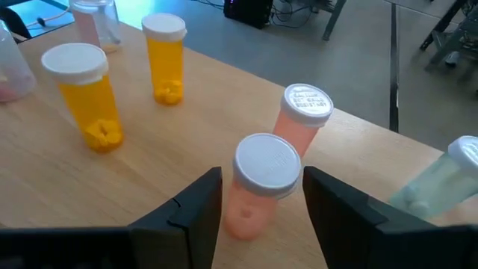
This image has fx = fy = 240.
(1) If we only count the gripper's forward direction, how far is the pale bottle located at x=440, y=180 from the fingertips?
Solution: That'd be 1.6 cm.
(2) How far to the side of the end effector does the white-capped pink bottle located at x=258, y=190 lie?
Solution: Approximately 0.6 cm left.
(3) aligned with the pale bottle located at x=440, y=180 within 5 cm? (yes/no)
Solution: no
